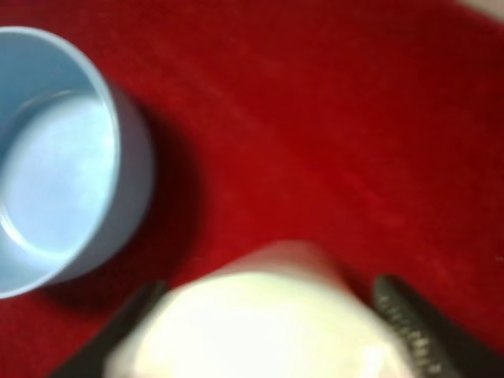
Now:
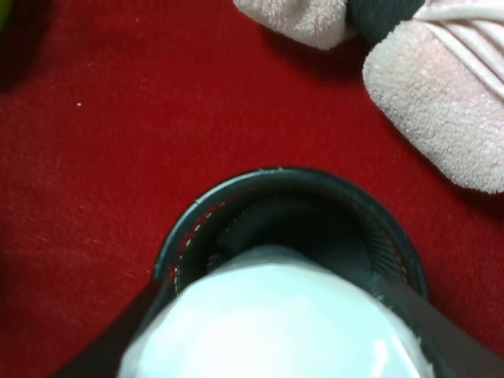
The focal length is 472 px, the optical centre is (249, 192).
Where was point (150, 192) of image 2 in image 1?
out of view
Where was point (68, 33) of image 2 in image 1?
out of view
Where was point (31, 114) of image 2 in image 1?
out of view
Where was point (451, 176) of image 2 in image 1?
out of view
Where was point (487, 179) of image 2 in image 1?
out of view
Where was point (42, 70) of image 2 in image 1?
out of view
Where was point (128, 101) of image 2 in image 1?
out of view
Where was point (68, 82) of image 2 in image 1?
out of view
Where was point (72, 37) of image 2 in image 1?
out of view
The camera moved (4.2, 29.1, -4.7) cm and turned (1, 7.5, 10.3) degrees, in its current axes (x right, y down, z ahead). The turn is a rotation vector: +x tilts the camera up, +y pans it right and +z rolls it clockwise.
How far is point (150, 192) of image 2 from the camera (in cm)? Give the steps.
In image 1: out of view, so can't triangulate
Depth by eye ≈ 25.5 cm
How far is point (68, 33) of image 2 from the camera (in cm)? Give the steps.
In image 1: out of view, so can't triangulate
Depth by eye ≈ 26.3 cm
